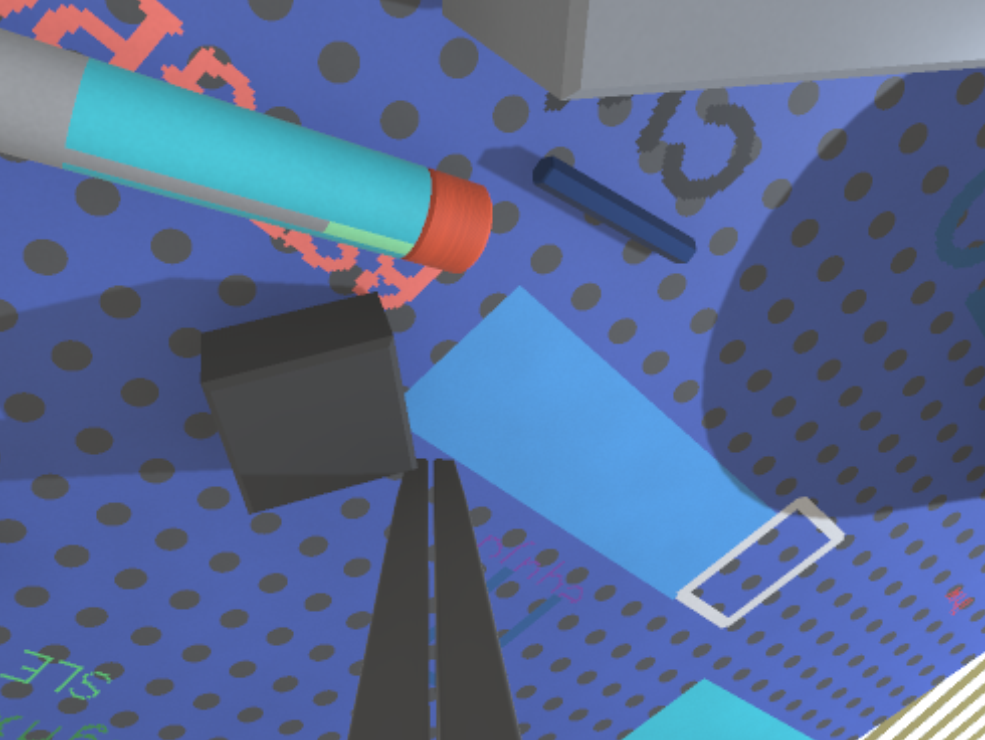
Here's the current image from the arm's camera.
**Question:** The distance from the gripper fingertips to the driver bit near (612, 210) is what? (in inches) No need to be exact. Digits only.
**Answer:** 2

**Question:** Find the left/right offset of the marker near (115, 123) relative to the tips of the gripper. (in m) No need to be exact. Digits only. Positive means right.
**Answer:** -0.04

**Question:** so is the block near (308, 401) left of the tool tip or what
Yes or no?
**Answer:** yes

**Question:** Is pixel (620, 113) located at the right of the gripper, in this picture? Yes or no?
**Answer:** yes

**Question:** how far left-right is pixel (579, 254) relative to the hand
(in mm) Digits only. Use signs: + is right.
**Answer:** 28

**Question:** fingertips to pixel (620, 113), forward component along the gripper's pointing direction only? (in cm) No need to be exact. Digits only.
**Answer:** 1

